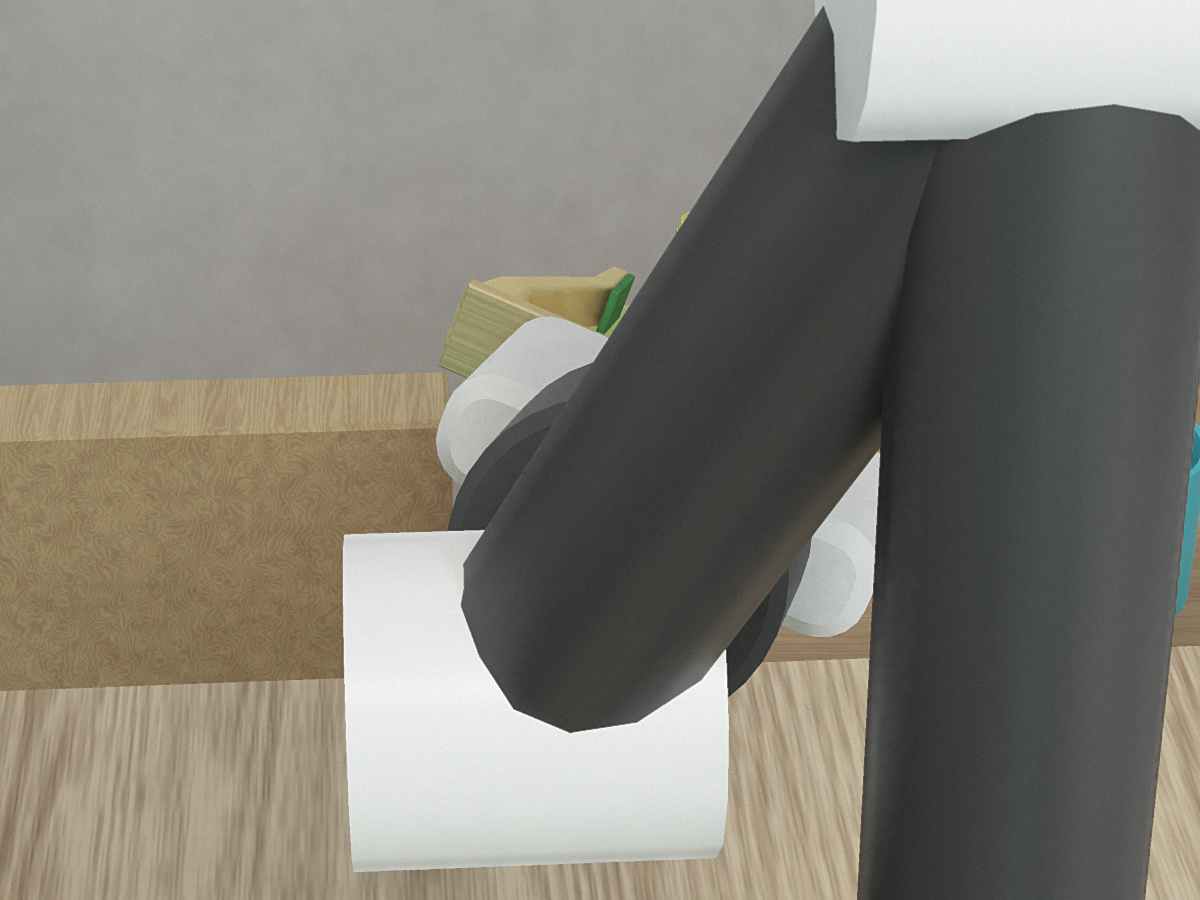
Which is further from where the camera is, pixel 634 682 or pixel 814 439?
pixel 634 682

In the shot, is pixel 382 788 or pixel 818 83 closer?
pixel 818 83

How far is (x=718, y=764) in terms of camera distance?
466 mm

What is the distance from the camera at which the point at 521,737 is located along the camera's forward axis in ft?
1.52

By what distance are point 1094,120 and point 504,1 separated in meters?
2.20

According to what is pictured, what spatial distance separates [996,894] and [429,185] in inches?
88.28

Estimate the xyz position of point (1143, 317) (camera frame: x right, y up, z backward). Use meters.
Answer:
(0.071, 0.017, -0.380)

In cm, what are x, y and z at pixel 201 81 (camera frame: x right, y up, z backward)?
(-35.3, 32.7, -257.1)

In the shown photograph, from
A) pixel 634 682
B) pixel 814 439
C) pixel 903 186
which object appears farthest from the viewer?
pixel 634 682

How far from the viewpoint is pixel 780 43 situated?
8.391ft

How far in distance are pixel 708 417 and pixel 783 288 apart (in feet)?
0.09

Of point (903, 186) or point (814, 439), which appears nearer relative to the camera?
point (903, 186)

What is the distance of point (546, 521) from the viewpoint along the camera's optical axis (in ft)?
1.46

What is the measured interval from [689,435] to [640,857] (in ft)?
0.32

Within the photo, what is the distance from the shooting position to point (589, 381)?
44.0 cm

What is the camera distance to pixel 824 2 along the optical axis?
392 millimetres

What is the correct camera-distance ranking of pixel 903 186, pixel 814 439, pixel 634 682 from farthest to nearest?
pixel 634 682 → pixel 814 439 → pixel 903 186

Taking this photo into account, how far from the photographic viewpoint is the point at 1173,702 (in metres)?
1.17

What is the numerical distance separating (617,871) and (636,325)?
26.63 inches

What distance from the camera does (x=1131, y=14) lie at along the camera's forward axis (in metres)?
0.35

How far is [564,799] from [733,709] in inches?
27.58

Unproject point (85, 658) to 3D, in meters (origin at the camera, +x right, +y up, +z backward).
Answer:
(-0.336, -0.136, -1.896)

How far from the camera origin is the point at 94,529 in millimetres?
1842
